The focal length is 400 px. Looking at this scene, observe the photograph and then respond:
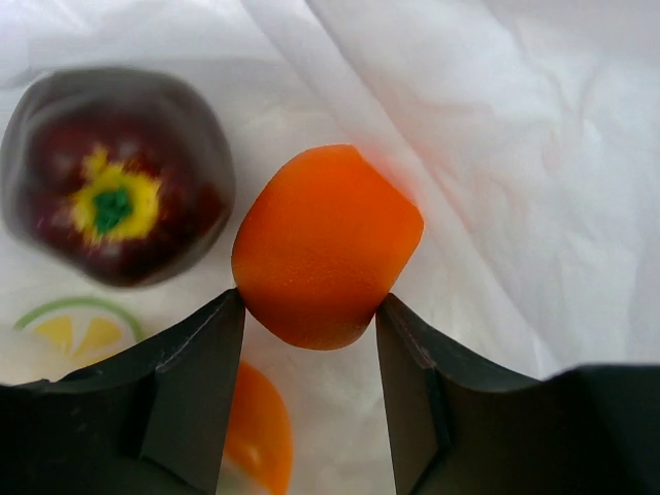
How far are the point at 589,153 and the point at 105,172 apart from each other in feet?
0.733

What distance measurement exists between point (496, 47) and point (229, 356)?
7.48 inches

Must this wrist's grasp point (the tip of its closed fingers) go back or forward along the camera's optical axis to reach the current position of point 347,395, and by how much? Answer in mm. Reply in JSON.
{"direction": "forward", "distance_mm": 49}

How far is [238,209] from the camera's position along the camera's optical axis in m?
0.185

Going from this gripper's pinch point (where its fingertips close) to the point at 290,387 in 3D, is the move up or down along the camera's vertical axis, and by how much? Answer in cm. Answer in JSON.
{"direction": "down", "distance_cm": 4.8}

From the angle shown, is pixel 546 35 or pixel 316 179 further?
pixel 546 35

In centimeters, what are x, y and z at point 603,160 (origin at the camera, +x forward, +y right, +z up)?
(20.9, 14.6, 4.9)

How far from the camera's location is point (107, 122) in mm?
99

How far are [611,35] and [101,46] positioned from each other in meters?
0.248

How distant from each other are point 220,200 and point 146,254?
0.029 m

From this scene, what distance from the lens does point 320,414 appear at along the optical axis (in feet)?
0.647

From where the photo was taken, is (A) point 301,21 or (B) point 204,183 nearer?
(B) point 204,183

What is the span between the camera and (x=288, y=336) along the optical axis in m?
0.136

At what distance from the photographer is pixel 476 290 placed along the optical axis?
0.204 m

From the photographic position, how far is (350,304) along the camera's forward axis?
0.129 metres

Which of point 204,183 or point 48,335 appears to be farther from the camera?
point 48,335

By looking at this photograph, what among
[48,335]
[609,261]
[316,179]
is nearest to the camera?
[316,179]

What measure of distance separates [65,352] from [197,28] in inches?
6.01

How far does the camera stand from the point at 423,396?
0.079m

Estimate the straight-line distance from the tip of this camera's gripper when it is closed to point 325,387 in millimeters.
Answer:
68

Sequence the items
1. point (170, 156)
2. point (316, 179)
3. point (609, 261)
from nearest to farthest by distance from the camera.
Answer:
point (170, 156)
point (316, 179)
point (609, 261)

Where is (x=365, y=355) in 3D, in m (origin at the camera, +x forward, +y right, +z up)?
(0.199, 0.020, -0.050)

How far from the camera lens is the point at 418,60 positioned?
0.624 ft

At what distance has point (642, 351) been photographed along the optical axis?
22.0cm

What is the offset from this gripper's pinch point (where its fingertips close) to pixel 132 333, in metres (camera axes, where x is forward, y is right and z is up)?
(0.028, -0.080, -0.018)

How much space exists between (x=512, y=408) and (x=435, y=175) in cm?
16.6

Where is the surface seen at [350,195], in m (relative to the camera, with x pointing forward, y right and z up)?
(0.129, 0.008, 0.019)
